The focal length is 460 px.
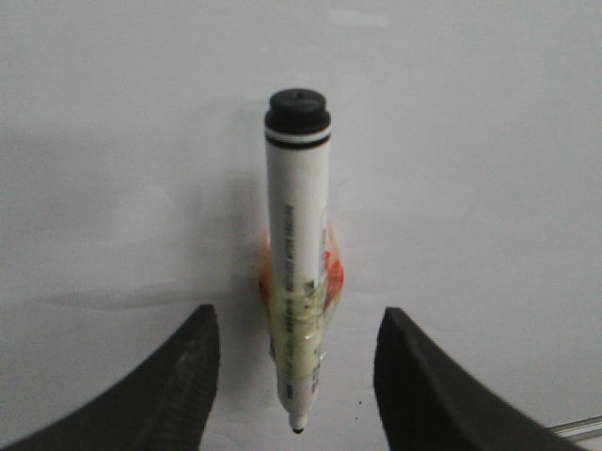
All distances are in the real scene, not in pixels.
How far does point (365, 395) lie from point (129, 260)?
130 mm

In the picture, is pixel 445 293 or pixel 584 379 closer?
pixel 445 293

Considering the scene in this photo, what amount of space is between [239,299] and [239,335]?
0.73 inches

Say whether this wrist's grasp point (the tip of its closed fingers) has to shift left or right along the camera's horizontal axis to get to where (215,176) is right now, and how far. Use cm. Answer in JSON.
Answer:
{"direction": "left", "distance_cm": 2.4}

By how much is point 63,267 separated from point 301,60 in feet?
0.292

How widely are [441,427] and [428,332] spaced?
5.14 inches

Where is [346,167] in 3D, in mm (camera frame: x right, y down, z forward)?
(14, -12, 140)

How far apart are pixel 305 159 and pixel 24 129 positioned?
6.6 cm

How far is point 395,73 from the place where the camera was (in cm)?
12.7

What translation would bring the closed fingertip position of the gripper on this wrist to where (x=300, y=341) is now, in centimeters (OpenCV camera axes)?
(0.0, 0.9, 2.9)

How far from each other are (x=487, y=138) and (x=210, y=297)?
104mm

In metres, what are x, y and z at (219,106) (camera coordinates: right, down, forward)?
(-0.021, -0.026, 0.119)

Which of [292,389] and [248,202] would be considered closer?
[248,202]

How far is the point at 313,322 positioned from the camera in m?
0.142

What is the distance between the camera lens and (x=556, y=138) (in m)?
0.154

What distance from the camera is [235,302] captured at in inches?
6.32

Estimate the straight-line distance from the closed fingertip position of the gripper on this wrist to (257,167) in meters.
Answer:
0.049

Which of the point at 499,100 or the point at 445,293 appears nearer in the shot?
the point at 499,100

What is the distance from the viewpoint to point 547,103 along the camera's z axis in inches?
5.71

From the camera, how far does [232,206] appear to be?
0.138 m

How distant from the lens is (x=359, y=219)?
0.153 metres

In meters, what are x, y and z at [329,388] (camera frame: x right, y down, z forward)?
(0.012, 0.079, 0.202)

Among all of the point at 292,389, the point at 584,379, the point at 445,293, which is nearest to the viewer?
the point at 292,389

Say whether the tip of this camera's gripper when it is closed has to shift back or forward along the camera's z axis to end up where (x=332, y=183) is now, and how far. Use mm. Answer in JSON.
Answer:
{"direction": "forward", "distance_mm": 26}

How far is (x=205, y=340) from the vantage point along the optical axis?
3.72 inches

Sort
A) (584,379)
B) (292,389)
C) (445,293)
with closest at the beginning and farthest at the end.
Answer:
(292,389), (445,293), (584,379)

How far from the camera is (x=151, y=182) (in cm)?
12.6
